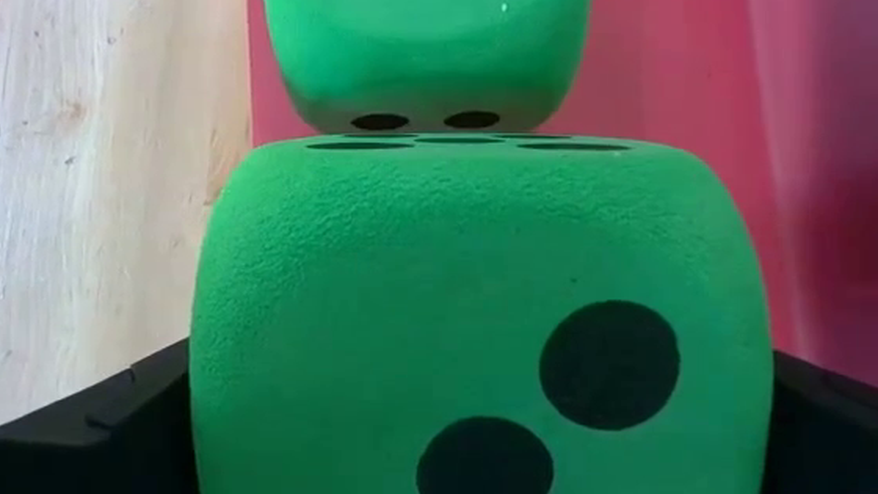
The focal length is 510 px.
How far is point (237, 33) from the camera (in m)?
0.194
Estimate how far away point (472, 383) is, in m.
0.063
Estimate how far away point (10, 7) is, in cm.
19.4
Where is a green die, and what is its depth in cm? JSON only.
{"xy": [478, 325], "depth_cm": 6.2}
